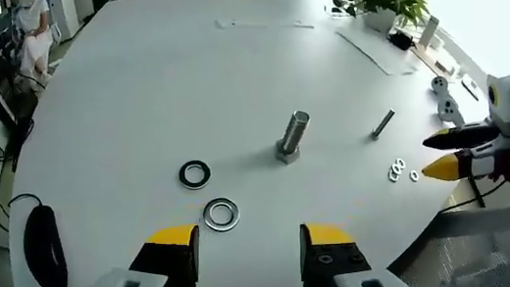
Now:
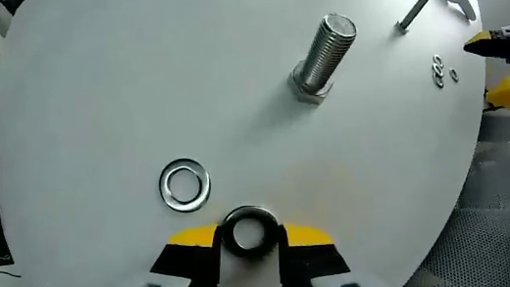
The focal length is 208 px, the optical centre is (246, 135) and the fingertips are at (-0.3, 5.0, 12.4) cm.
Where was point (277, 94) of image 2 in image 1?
[264, 150]
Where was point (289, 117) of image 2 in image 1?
[267, 165]
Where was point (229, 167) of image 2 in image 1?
[223, 176]
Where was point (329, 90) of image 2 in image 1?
[297, 157]
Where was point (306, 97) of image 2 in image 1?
[281, 157]
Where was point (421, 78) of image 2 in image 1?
[377, 172]
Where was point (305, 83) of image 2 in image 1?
[282, 148]
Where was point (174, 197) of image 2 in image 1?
[187, 180]
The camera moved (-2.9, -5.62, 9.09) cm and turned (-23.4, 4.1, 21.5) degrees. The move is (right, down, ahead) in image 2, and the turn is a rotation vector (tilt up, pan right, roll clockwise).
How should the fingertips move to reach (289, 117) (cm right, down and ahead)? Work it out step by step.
Match in image 1: (267, 165)
Lens distortion: small
Corrected for the turn = (267, 165) rotated by (23.4, -4.1, -21.5) degrees = (246, 73)
Disparity in y = 73 - 117 = -44 px
Pixels from centre = 73 - 135 = -62 px
Depth = (focal length · move down - pixels from centre · move ahead) / disparity = (208 · (-5.62) - (-62) · 9.09) / (-44) = (-1168.96 - (-563.58)) / (-44) = -605.38 / (-44) = 13.8 cm
Right of the camera = (x - centre x) · depth / focal length = (289 - 246) · 13.8 / 208 = 2.9 cm
Down from the camera = (y - centre y) · depth / focal length = (117 - 135) · 13.8 / 208 = -1.2 cm
From the fingertips = (right, down, depth) - fingertips = (2.9, -1.2, 13.8) - (-0.3, 5.0, 12.4) = (3.2, -6.2, 1.4) cm
Between the fingers? no
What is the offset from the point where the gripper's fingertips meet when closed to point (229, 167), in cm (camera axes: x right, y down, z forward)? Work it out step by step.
Match in image 1: (223, 176)
Lens distortion: small
Corrected for the turn = (223, 176) rotated by (23.4, -4.1, -21.5) degrees = (209, 100)
Disparity in y = 100 - 167 = -67 px
Pixels from centre = 100 - 135 = -35 px
Depth = (focal length · move down - pixels from centre · move ahead) / disparity = (208 · (-5.62) - (-35) · 9.09) / (-67) = (-1168.96 - (-318.15)) / (-67) = -850.81 / (-67) = 12.7 cm
Right of the camera = (x - centre x) · depth / focal length = (229 - 246) · 12.7 / 208 = -1.0 cm
Down from the camera = (y - centre y) · depth / focal length = (167 - 135) · 12.7 / 208 = 2.0 cm
From the fingertips = (right, down, depth) - fingertips = (-1.0, 2.0, 12.7) - (-0.3, 5.0, 12.4) = (-0.7, -3.0, 0.3) cm
Between the fingers? no
